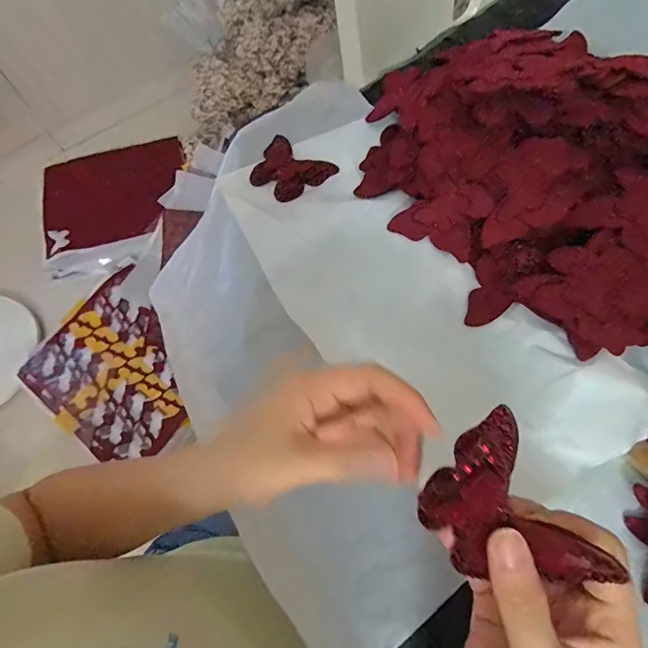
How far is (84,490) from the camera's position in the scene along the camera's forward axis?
0.31m

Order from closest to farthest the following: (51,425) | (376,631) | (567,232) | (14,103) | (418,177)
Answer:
(376,631)
(567,232)
(418,177)
(51,425)
(14,103)

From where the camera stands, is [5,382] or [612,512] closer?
[612,512]

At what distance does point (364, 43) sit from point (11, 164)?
1.30 metres

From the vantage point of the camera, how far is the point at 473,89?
38.0cm

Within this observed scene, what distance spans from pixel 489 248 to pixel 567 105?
141 millimetres

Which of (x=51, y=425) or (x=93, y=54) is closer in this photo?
(x=51, y=425)

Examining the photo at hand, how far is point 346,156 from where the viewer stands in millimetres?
455

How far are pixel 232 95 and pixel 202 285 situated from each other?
0.88 meters

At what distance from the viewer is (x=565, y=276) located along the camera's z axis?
1.144ft

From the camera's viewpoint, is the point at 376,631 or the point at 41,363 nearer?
the point at 376,631

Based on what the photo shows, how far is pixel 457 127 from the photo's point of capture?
14.97 inches

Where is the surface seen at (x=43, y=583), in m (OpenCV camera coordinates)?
(-0.164, 0.151, 0.246)

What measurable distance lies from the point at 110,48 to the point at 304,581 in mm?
1583

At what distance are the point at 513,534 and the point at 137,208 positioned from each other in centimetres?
141.5

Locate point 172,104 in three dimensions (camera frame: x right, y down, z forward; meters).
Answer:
(-0.530, -0.768, 1.471)

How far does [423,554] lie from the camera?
0.31 metres

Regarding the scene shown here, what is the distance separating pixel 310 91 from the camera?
1.593ft

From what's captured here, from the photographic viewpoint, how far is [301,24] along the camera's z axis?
3.548 ft

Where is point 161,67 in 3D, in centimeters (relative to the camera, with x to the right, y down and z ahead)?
(-54.3, -85.5, 140.6)

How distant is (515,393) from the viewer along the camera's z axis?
33.2 centimetres

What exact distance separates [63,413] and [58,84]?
0.99m

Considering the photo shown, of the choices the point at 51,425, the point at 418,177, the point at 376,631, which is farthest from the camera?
the point at 51,425
